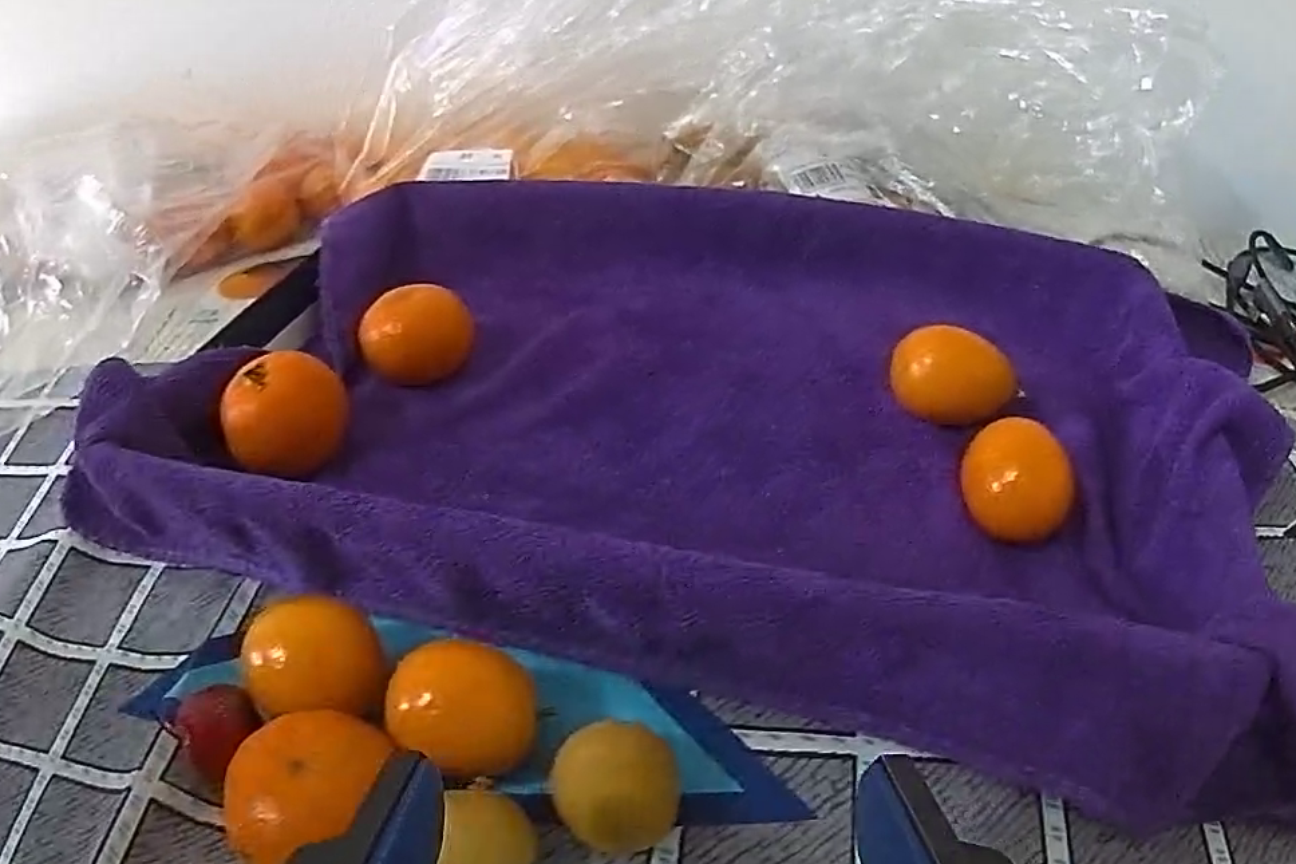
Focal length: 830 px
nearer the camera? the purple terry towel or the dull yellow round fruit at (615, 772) The dull yellow round fruit
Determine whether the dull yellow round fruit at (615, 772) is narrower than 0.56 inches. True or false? False
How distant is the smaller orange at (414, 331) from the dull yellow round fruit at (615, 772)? 6.9 inches
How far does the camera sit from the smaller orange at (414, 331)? 10.4 inches
